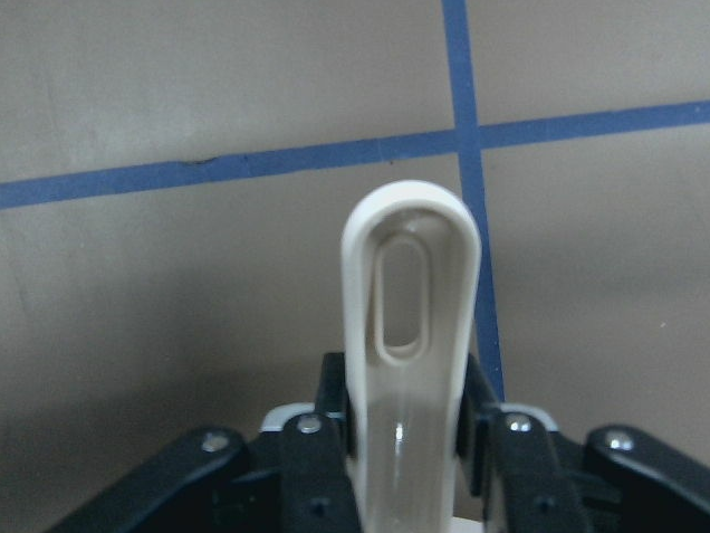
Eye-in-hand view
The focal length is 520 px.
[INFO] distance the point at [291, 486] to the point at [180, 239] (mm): 141
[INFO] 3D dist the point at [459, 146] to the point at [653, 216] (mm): 89
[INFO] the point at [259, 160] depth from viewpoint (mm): 205
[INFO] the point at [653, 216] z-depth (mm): 217
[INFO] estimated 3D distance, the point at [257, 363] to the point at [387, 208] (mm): 116
